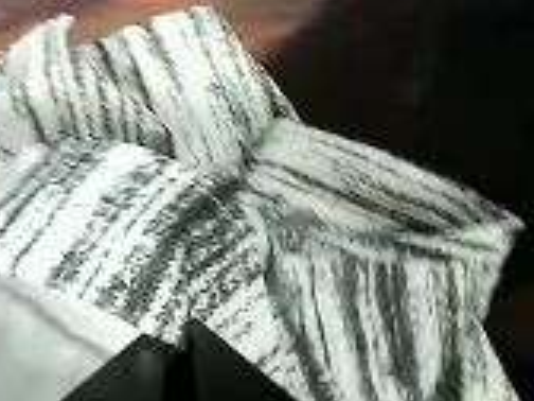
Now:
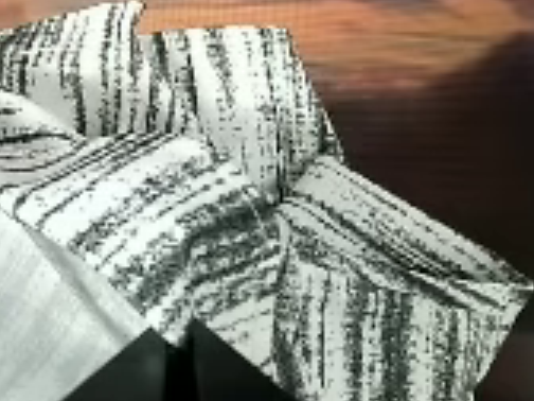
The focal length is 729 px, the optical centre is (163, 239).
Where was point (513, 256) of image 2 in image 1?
[491, 187]
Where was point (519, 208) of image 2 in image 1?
[485, 142]
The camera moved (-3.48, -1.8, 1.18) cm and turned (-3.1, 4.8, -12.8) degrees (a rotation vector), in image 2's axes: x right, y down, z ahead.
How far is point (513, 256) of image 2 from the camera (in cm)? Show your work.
In image 1: (491, 187)
Lens distortion: small
Corrected for the turn = (491, 187) rotated by (3.1, -4.8, 12.8) degrees = (429, 215)
Disparity in x = 429 - 513 = -84 px
Pixels from centre = 429 - 163 = 266 px
Depth = (focal length * move right - pixels from centre * move ahead) / disparity = (729 * (-3.48) - 266 * 1.18) / (-84) = (-2536.92 - 313.88) / (-84) = -2850.8 / (-84) = 33.9 cm
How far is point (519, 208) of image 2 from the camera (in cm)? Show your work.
In image 1: (485, 142)
Lens distortion: small
Corrected for the turn = (485, 142) rotated by (3.1, -4.8, 12.8) degrees = (434, 171)
Disparity in x = 434 - 519 = -85 px
Pixels from centre = 434 - 163 = 271 px
Depth = (focal length * move right - pixels from centre * move ahead) / disparity = (729 * (-3.48) - 271 * 1.18) / (-85) = (-2536.92 - 319.78) / (-85) = -2856.7 / (-85) = 33.6 cm
